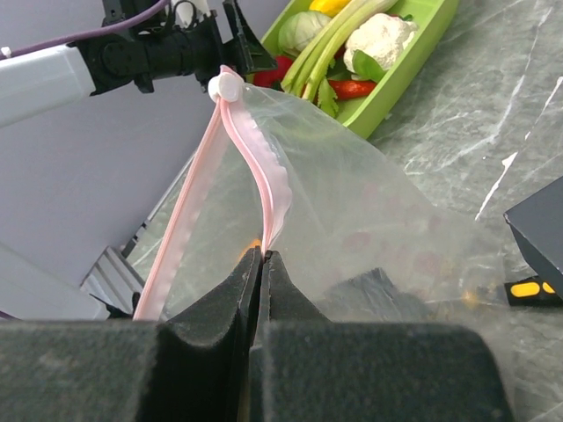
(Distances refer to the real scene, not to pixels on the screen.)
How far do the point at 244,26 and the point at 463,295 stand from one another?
0.438 metres

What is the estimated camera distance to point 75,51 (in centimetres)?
39.3

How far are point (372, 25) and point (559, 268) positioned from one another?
47.8 cm

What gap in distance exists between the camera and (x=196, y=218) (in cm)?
22.3

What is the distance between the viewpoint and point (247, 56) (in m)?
0.523

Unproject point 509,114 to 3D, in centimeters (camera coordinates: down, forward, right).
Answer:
(-11.7, 46.4, 27.8)

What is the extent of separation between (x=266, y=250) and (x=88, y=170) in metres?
0.651

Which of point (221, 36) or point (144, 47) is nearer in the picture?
point (144, 47)

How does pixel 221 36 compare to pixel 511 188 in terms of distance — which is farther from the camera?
pixel 221 36

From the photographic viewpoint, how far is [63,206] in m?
0.684

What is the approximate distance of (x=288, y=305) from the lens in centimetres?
8.8

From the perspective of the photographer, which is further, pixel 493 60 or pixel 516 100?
pixel 493 60

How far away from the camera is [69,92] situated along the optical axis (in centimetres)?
39.9

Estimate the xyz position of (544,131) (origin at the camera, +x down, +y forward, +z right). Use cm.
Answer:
(-9.1, 43.5, 30.0)

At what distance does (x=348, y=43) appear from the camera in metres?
0.557

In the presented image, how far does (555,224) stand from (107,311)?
1.560 ft

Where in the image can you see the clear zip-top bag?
[355, 202]

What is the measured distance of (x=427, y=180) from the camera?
0.481 m

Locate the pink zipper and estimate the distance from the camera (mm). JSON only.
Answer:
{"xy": [267, 176], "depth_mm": 160}
